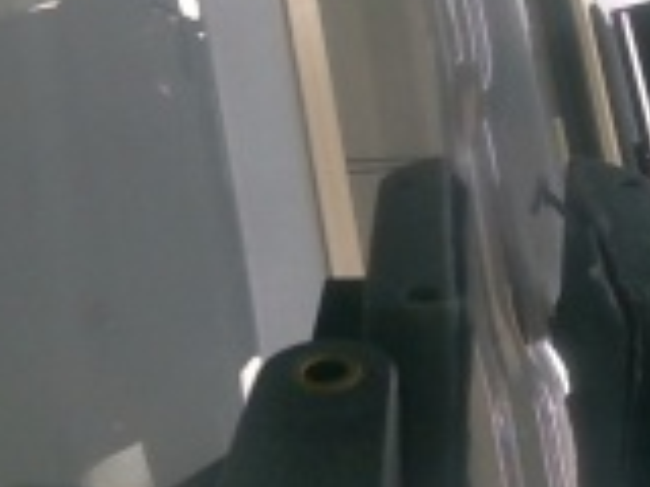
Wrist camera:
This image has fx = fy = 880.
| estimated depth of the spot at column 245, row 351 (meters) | 0.305 |
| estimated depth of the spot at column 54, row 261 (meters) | 0.226 |
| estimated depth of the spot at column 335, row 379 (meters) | 0.075 |
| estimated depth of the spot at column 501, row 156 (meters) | 0.094 |
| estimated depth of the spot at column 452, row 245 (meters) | 0.087 |
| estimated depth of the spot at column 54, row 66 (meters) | 0.238 |
